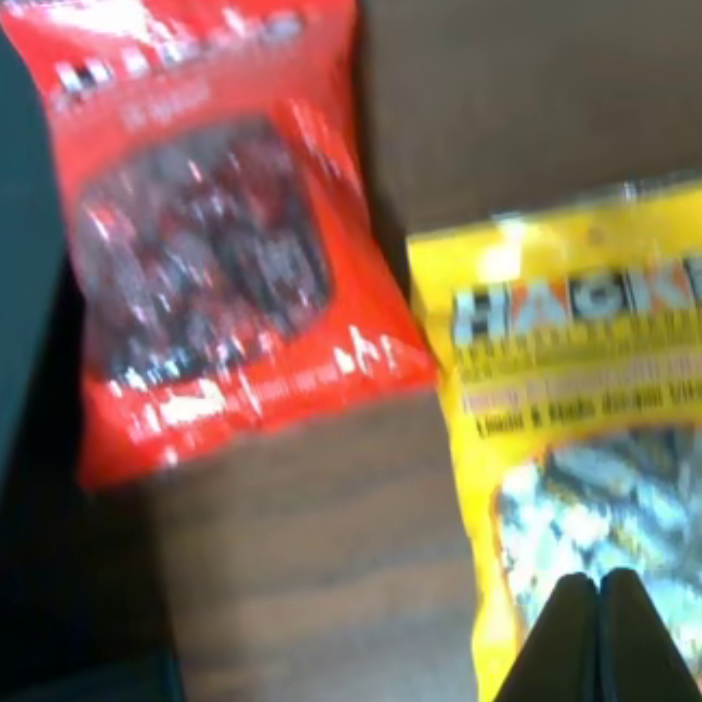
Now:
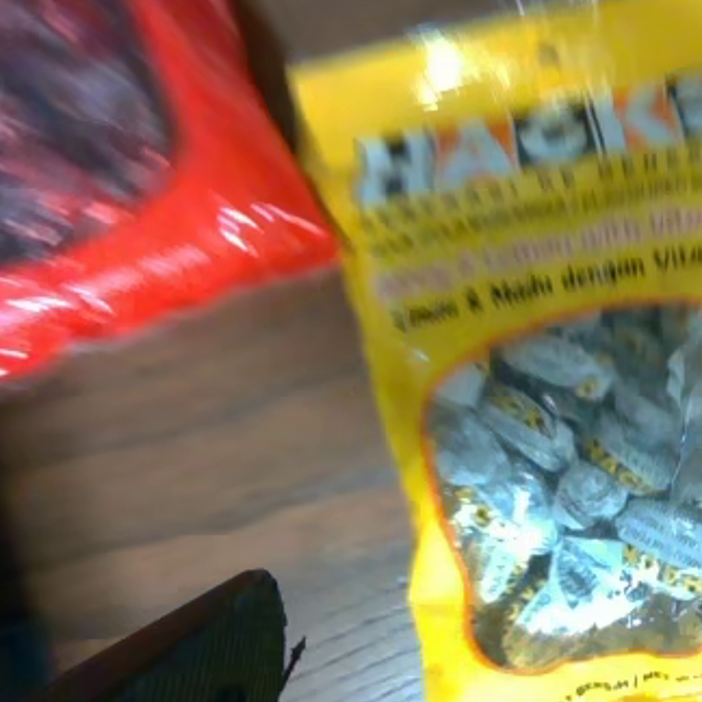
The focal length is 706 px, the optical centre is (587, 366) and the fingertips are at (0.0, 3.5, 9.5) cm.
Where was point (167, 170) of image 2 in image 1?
[317, 311]
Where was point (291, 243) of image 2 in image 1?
[402, 367]
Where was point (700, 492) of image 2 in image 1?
[701, 571]
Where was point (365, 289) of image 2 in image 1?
[454, 403]
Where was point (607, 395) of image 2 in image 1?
[631, 492]
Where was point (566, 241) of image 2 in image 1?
[605, 375]
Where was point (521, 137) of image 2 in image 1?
[574, 296]
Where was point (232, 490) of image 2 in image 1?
[338, 555]
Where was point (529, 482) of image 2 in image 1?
[571, 556]
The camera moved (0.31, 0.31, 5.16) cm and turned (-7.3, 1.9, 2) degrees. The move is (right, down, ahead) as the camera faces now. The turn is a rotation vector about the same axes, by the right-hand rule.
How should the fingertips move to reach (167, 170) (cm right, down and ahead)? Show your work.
Same point in image 1: (317, 311)
Lens distortion: small
With the camera's turn undone = (317, 311) rotated by (7.3, -1.9, -2) degrees = (281, 228)
Disparity in x = 281 - 167 = 114 px
Pixels from centre = 281 - 587 = -306 px
Depth = (focal length * move right - pixels from centre * move ahead) / disparity = (706 * 0.31 - (-306) * 5.16) / 114 = (218.86 - (-1578.96)) / 114 = 1797.82 / 114 = 15.8 cm
Right of the camera: about -9.5 cm
Down from the camera: about -4.5 cm
From the fingertips = (right, down, depth) - fingertips = (-9.5, -4.5, 15.8) - (0.0, 3.5, 9.5) = (-9.5, -8.0, 6.3) cm
Between the fingers? no
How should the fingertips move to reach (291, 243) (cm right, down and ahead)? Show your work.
Same point in image 1: (402, 367)
Lens distortion: small
With the camera's turn undone = (402, 367) rotated by (7.3, -1.9, -2) degrees = (374, 283)
Disparity in x = 374 - 291 = 83 px
Pixels from centre = 374 - 587 = -213 px
Depth = (focal length * move right - pixels from centre * move ahead) / disparity = (706 * 0.31 - (-213) * 5.16) / 83 = (218.86 - (-1099.08)) / 83 = 1317.94 / 83 = 15.9 cm
Right of the camera = (x - centre x) * depth / focal length = (291 - 587) * 15.9 / 706 = -6.7 cm
Down from the camera = (y - centre y) * depth / focal length = (243 - 366) * 15.9 / 706 = -2.8 cm
From the fingertips = (right, down, depth) - fingertips = (-6.7, -2.8, 15.9) - (0.0, 3.5, 9.5) = (-6.7, -6.3, 6.4) cm
Between the fingers? no
